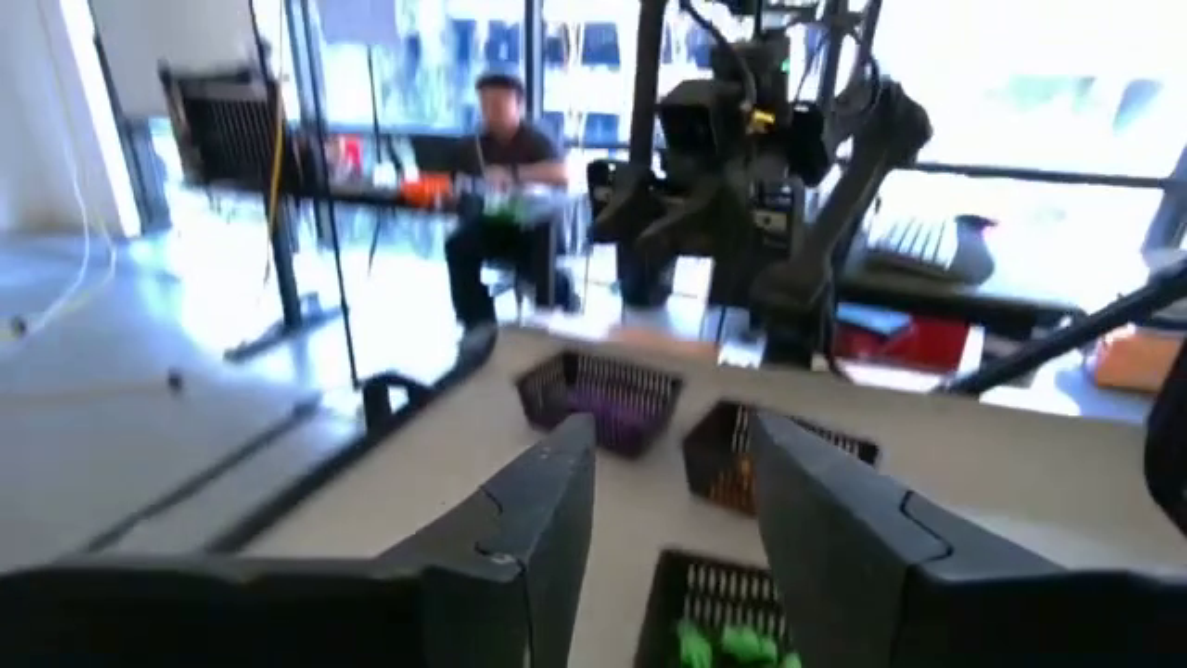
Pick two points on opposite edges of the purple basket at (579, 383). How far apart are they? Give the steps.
Physical size ≈ 16.1 cm
Edge pixels: (522, 374), (669, 421)
Apparent size = √((669 - 522)² + (421 - 374)²) = 154 px
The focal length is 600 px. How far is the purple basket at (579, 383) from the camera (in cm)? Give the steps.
Distance = focal length · physical size / apparent size = 600 · 16.1 / 154 = 62.7 cm
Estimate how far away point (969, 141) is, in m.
2.815
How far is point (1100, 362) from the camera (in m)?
2.567
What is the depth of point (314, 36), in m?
2.956
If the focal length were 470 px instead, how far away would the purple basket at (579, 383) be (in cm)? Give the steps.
Distance = focal length · physical size / apparent size = 470 · 16.1 / 154 = 49.1 cm
